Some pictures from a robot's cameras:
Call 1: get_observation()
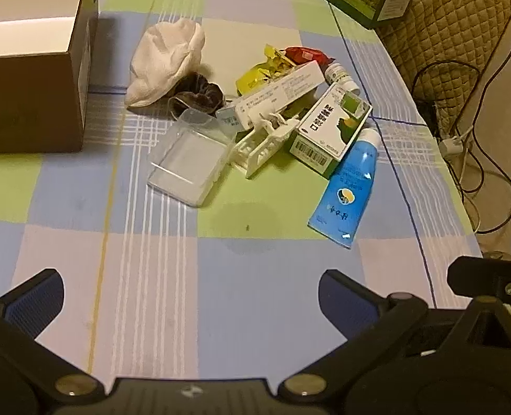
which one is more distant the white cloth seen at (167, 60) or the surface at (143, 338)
the white cloth seen at (167, 60)
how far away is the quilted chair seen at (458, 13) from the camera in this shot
approx. 750 mm
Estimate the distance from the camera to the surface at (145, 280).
approx. 288 mm
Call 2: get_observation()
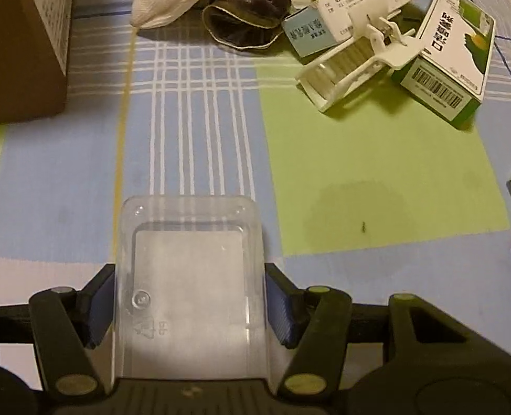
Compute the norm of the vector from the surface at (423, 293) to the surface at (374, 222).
approx. 45 mm
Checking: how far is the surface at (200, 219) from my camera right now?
approx. 145 mm
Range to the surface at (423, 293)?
approx. 179 mm
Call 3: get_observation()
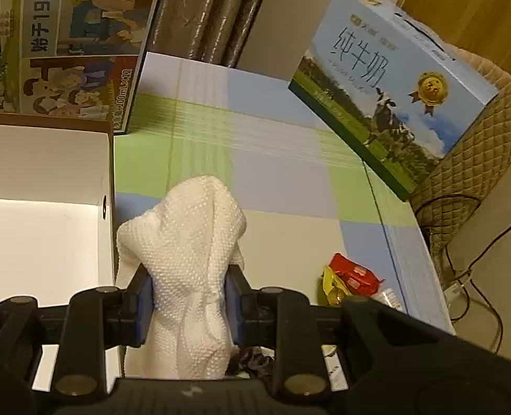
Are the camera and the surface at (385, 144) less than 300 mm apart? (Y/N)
N
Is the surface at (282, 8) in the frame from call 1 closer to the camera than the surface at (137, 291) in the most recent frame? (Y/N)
N
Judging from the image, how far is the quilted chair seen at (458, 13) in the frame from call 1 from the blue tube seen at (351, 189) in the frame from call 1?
approx. 693 mm
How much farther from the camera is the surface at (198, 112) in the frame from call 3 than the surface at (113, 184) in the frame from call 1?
191 mm
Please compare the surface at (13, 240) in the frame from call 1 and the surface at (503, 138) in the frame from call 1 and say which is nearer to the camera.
the surface at (13, 240) in the frame from call 1
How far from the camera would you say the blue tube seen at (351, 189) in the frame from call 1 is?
approx. 376 mm
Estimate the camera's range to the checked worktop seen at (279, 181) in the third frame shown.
approx. 499 mm
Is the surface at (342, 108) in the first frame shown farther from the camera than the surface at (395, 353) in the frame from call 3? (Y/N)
Y
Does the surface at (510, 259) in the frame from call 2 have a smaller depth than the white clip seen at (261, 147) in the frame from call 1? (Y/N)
Y
